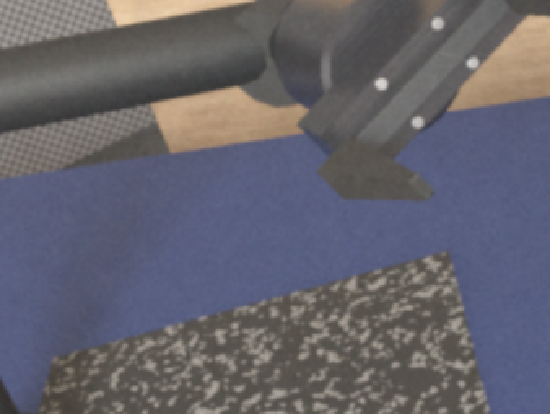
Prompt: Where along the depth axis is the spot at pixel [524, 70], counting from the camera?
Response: 68.5 in

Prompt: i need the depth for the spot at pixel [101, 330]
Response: 36.0 in

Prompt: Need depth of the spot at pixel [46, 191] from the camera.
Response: 47.0 in

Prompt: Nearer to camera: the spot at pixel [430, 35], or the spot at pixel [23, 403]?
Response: The spot at pixel [430, 35]

